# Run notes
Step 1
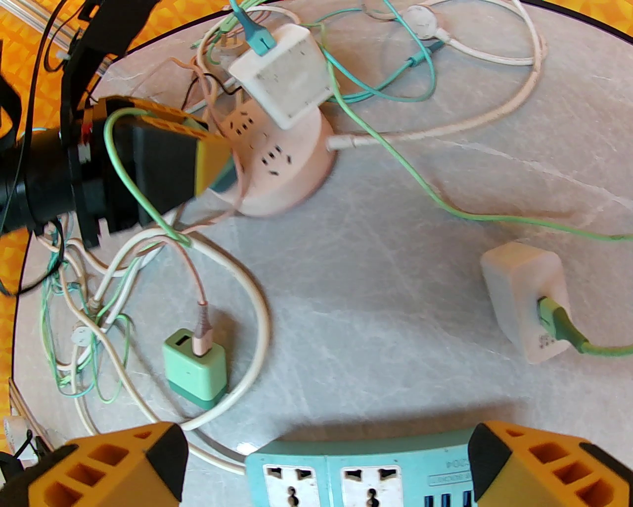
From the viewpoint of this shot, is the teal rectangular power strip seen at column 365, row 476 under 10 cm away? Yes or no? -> No.
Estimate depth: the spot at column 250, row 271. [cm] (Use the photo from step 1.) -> 23.9
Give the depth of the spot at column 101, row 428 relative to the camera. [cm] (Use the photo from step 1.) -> 27.3
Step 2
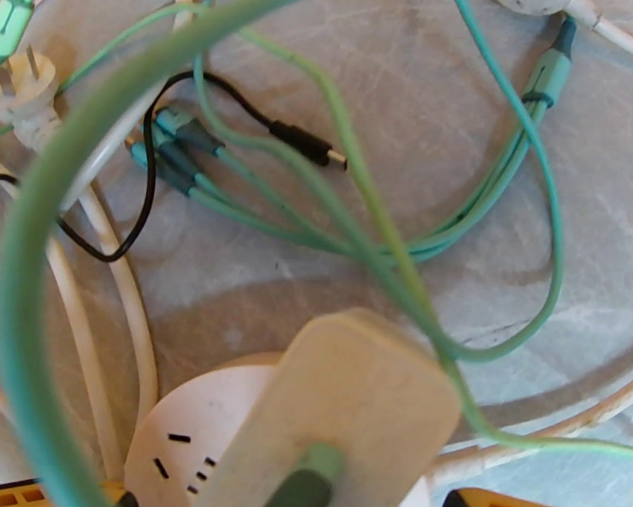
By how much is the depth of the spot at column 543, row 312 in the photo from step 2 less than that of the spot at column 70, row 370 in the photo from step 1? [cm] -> 13.1
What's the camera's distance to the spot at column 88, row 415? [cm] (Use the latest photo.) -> 17.6
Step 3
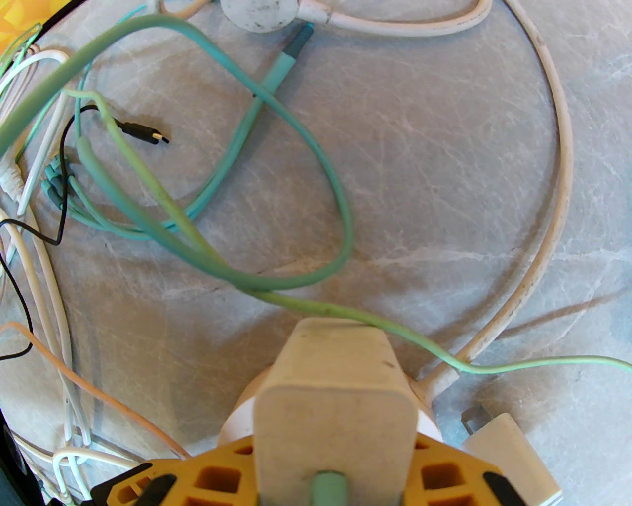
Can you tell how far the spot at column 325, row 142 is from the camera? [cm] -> 13.0
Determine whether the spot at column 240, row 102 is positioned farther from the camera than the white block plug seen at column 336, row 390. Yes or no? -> Yes.
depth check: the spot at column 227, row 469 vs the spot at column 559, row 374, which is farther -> spot at column 559, row 374
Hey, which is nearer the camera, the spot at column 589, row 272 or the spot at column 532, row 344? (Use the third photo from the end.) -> spot at column 532, row 344
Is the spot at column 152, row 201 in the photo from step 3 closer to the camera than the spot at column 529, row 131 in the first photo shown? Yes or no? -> Yes.
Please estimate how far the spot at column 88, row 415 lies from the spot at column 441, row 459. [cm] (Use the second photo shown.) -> 13.8
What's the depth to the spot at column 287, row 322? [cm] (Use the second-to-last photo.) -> 16.7
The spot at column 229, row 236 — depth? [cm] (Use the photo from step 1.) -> 25.2
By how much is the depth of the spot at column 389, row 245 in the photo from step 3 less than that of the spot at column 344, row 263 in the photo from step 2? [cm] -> 3.2
